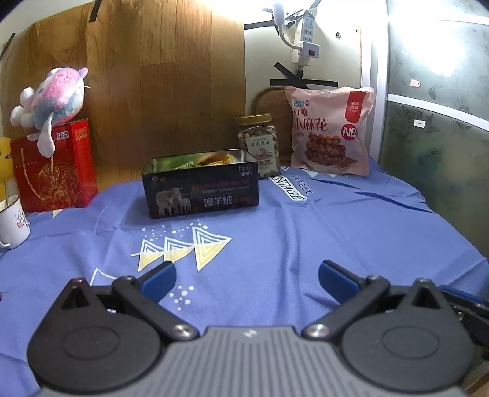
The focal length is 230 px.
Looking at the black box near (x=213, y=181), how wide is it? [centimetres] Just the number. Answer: 19.6
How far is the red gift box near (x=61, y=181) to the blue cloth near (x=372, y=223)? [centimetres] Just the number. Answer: 63.7
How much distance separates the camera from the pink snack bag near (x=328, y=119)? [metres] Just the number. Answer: 0.500
